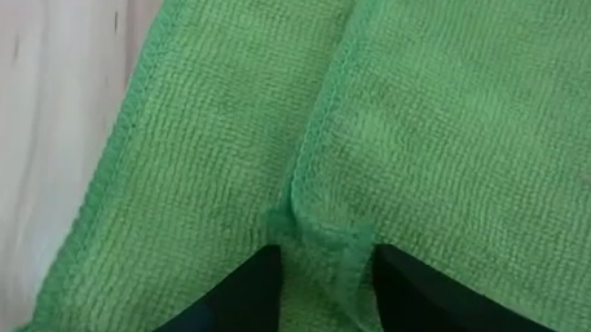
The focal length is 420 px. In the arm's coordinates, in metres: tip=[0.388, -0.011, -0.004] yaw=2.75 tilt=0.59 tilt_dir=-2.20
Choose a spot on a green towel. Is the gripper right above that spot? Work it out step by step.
Green towel: pixel (431, 103)
Going straight down, the gripper lands at: (323, 264)
Offset right in the picture ~ 0.029 m
Offset up in the picture ~ 0.043 m
Picture right, in the arm's axes = (cos(yaw), sin(yaw)) = (cos(2.75), sin(2.75)) = (-0.924, 0.382)
Picture up, in the arm's axes = (-sin(yaw), cos(yaw)) = (-0.382, -0.924)
Move = offset right * picture right + offset up * picture up = 0.029 * (-0.924, 0.382) + 0.043 * (-0.382, -0.924) = (-0.043, -0.029) m
New position = tip + move = (0.388, -0.011) + (-0.043, -0.029) = (0.345, -0.040) m
Distance to move = sqrt((-0.043)**2 + (-0.029)**2) = 0.052 m
Lined up (within 0.02 m)? 0.052 >= 0.02, so no
